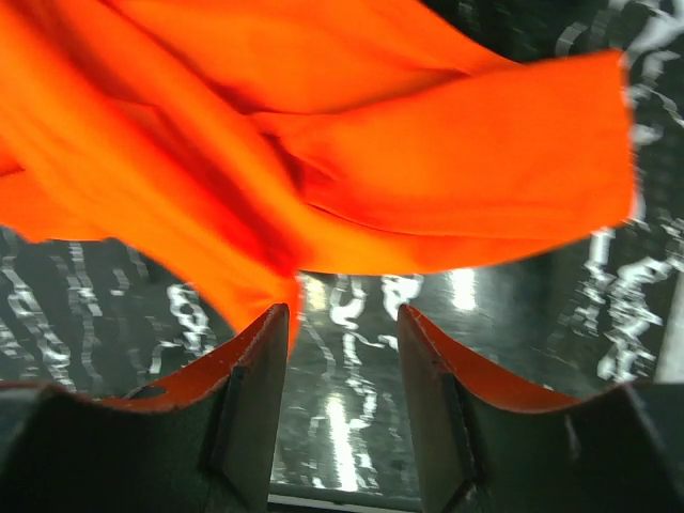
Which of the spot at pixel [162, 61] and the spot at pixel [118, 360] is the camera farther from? spot at pixel [118, 360]
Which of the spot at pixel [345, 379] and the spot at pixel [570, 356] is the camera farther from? spot at pixel [345, 379]
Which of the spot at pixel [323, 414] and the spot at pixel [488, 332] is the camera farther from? spot at pixel [323, 414]
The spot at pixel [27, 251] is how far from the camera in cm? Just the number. 34.0
